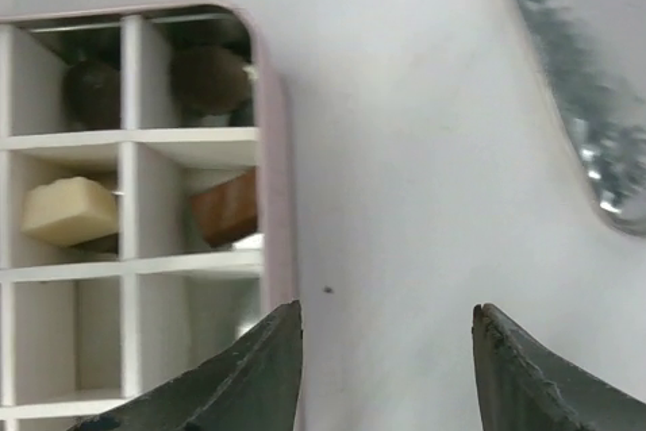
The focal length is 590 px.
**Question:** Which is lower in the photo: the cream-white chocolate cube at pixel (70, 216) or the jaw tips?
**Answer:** The jaw tips.

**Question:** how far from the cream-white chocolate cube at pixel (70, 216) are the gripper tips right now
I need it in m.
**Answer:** 0.124 m.

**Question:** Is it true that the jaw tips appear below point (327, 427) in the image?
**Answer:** No.

